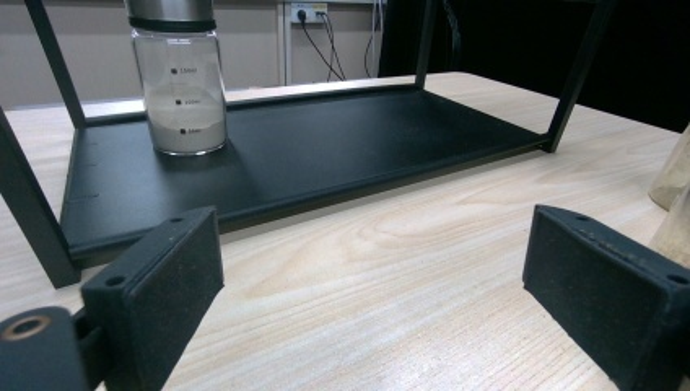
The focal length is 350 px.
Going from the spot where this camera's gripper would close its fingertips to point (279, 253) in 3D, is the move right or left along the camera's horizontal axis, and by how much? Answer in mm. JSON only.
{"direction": "left", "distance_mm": 46}

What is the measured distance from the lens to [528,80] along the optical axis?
1109mm

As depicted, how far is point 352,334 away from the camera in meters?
0.153

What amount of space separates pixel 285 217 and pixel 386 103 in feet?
0.796

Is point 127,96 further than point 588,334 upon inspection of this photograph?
Yes

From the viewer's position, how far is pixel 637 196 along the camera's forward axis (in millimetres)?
275

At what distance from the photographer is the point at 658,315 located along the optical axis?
0.199ft

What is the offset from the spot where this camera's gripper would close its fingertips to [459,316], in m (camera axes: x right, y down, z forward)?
(0.044, 0.049, 0.051)

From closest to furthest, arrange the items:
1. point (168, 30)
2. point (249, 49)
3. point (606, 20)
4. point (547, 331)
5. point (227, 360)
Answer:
point (227, 360), point (547, 331), point (168, 30), point (606, 20), point (249, 49)

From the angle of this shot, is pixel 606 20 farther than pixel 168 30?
Yes

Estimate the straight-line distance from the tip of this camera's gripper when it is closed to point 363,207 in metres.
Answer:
0.127

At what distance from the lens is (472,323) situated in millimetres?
162

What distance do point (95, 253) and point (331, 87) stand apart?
0.396 meters

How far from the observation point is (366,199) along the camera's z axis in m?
0.248

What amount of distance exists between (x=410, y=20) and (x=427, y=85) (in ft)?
3.305

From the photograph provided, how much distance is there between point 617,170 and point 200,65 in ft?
1.173

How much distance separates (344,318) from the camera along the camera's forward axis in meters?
0.160

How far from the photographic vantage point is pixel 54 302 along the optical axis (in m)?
0.159

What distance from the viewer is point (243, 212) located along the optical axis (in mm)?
204

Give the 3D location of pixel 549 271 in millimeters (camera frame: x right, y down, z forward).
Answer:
(52, 19, 90)

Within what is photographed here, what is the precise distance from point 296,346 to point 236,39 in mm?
1610

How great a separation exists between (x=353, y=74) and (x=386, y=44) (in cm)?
42.9

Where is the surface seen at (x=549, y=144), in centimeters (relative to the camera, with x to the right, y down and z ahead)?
(19.5, -4.9, 33.5)

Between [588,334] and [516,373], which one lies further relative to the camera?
[516,373]

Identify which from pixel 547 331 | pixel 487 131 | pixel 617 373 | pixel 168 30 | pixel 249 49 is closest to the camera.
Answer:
pixel 617 373

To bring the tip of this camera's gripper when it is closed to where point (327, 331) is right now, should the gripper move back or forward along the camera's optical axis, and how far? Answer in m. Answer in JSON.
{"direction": "forward", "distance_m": 0.041}

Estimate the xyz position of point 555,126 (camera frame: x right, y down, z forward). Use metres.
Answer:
(0.197, -0.065, 0.327)
